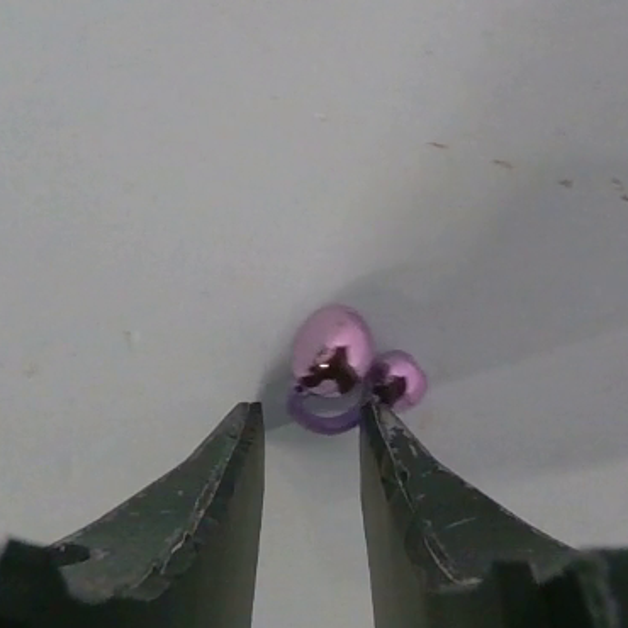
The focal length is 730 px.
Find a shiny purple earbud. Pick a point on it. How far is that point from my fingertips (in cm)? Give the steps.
Where the fingertips would meet: at (310, 416), depth: about 14.9 cm
Shiny purple earbud: at (340, 372), depth: about 14.8 cm
Forward = object depth - fingertip depth = 14.8 - 14.9 = -0.1 cm
Right of the fingertips: about 0.6 cm
Down from the fingertips: about -0.9 cm
Straight-line distance = sqrt(forward^2 + right^2 + down^2) = sqrt((-0.1)^2 + 0.6^2 + (-0.9)^2) = 1.1 cm
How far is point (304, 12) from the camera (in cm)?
13.5
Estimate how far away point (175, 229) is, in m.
0.14
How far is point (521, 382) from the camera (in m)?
0.17
